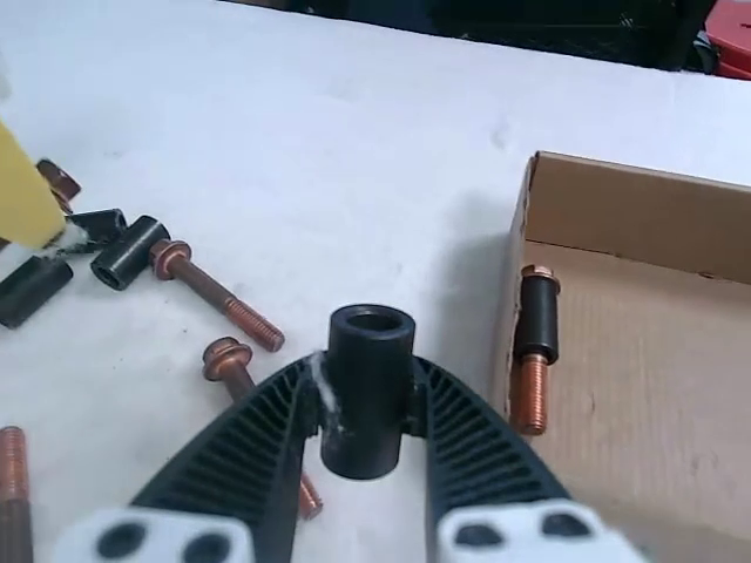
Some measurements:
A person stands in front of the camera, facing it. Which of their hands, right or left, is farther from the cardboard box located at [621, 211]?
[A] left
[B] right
[B]

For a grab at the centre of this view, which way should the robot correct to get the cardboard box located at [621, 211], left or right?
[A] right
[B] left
[A]

